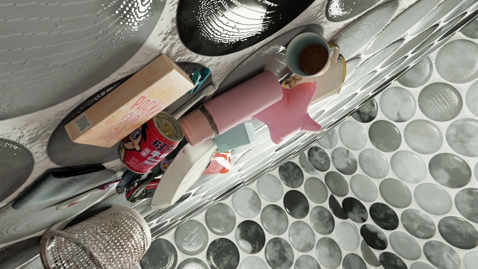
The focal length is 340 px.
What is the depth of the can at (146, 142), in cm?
55.2
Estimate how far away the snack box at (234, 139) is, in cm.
82.6
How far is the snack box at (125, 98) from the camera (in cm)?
45.4
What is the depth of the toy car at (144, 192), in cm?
87.6
